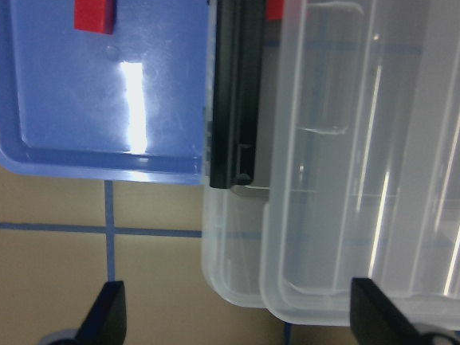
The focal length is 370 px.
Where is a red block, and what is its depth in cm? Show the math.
Position in the image: (94, 5)
Edges: (75, 2), (113, 2)
Apparent span = 113 - 75 = 38 px
Actual span ≈ 3.7 cm
Depth = focal length · actual span / apparent span = 370 · 3.7 / 38 = 36.0 cm
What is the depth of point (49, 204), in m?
0.44
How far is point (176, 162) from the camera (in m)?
0.42
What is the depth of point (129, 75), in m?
0.40
